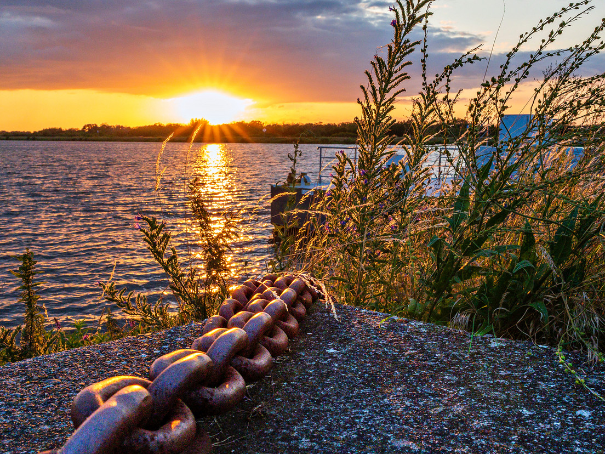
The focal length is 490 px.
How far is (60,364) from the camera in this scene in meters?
1.92

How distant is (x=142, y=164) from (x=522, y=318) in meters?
74.0

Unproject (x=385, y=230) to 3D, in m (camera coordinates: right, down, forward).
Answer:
(0.49, 0.02, 2.83)

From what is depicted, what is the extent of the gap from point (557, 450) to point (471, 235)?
1.19m

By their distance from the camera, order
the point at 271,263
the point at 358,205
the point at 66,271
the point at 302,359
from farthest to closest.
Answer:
the point at 66,271 → the point at 271,263 → the point at 358,205 → the point at 302,359

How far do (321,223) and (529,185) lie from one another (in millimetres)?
2189

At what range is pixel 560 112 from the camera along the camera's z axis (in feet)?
7.62

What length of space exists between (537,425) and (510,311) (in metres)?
0.89

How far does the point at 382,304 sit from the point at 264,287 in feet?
2.92

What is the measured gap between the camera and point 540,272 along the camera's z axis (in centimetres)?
218

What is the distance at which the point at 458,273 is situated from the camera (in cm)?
235

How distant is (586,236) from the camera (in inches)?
82.1

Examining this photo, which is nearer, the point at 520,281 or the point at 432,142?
the point at 520,281

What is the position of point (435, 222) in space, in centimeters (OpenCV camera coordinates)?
(71, -2, 255)

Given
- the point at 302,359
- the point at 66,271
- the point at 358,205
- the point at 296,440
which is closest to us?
the point at 296,440

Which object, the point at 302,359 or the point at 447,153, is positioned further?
the point at 447,153

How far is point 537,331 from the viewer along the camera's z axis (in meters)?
2.16

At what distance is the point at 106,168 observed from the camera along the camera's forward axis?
61384mm

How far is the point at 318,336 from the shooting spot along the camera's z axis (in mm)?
2082

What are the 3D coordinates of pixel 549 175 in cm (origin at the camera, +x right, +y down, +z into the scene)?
(145, -31, 275)

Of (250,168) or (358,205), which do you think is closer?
(358,205)

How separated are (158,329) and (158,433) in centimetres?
225

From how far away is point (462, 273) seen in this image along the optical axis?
7.65 feet
